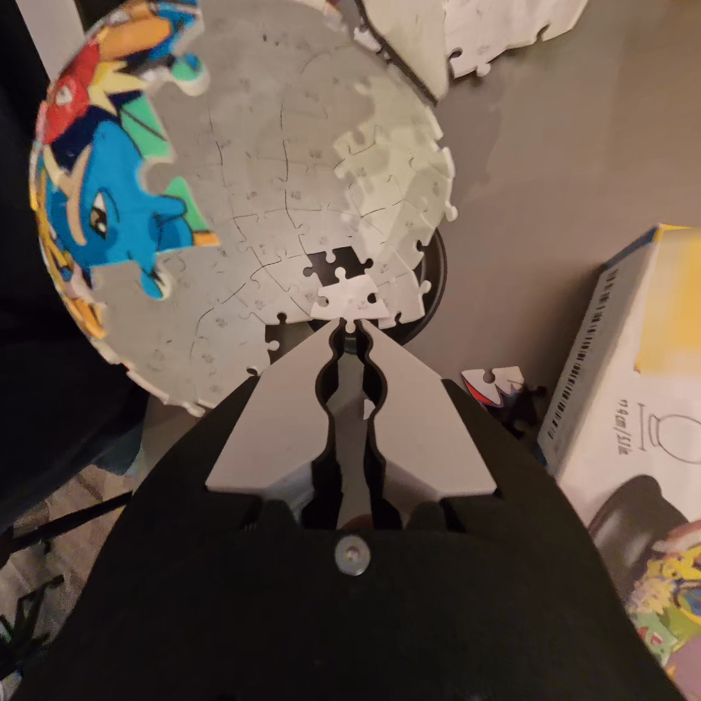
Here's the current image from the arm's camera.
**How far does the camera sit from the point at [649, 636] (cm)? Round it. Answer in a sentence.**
The depth of the point at [649, 636] is 9 centimetres.

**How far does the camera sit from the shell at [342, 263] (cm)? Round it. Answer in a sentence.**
The depth of the shell at [342, 263] is 16 centimetres.

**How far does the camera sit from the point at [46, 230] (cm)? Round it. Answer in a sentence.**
The depth of the point at [46, 230] is 7 centimetres.

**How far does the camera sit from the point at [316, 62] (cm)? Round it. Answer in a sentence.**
The depth of the point at [316, 62] is 8 centimetres.

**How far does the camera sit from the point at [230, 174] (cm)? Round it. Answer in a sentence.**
The depth of the point at [230, 174] is 9 centimetres.

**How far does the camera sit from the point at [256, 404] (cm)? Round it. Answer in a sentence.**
The depth of the point at [256, 404] is 8 centimetres.

